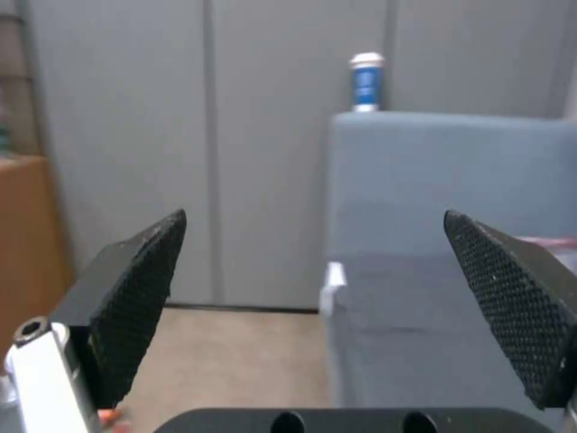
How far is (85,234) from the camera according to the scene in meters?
1.10

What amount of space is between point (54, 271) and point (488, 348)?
1266 mm

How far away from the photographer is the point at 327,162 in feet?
3.25

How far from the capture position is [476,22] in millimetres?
868

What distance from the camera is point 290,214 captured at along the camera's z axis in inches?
41.38

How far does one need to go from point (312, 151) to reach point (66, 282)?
96.3 cm

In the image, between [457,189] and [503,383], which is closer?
[503,383]

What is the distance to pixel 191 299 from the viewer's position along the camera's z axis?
116.0 cm

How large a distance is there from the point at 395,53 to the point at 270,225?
1.926 feet

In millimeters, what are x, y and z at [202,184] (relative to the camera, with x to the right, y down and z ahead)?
(-302, -81, 1029)

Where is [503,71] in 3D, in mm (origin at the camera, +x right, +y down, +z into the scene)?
(668, -335, 901)

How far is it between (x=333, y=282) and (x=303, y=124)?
45.4 cm

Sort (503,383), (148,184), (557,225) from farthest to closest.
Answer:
1. (148,184)
2. (557,225)
3. (503,383)

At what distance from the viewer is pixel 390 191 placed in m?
0.84

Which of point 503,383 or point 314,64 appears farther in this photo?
point 314,64

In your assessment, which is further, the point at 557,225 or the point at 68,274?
the point at 68,274

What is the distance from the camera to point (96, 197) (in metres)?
1.06

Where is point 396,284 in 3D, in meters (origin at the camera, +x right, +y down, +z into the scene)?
(0.245, 0.117, 0.663)

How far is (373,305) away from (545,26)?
33.96 inches

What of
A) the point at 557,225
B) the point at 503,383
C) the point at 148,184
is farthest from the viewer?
the point at 148,184

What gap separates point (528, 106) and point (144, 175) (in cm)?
128.6

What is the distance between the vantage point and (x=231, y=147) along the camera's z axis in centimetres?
99.2

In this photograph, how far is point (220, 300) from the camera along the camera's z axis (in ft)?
3.80
